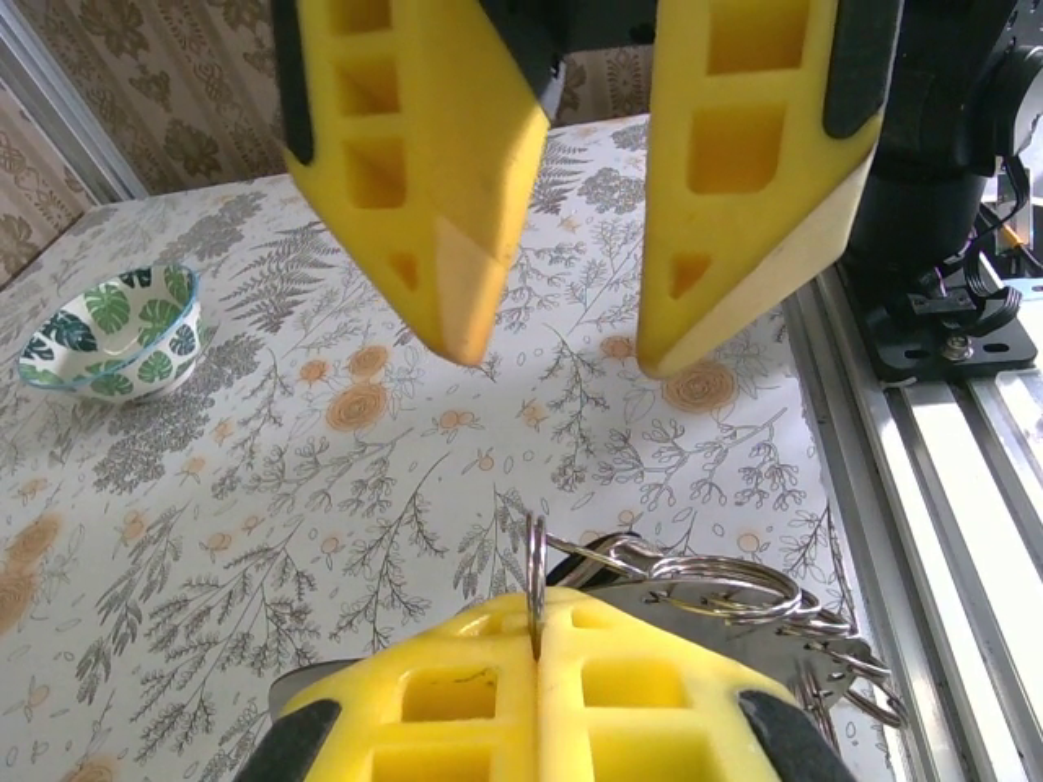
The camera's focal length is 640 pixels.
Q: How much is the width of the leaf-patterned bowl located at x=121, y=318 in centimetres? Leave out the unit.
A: 11.7
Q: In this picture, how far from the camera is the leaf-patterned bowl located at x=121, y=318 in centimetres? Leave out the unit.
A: 46.6
